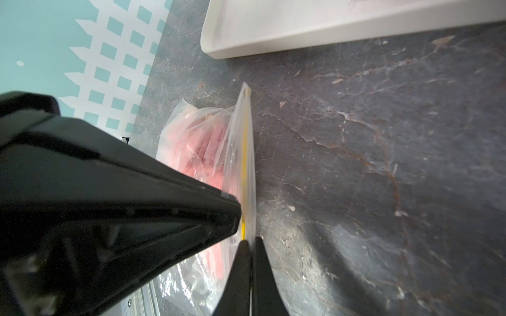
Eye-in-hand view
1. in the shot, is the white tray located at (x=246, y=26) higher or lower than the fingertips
Higher.
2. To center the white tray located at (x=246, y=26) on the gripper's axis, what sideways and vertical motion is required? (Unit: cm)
Left by 0.4 cm / up by 11.6 cm.
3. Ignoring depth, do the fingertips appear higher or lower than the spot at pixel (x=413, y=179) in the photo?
Lower.
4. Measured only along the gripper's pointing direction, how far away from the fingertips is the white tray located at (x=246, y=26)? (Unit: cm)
16.8 cm.
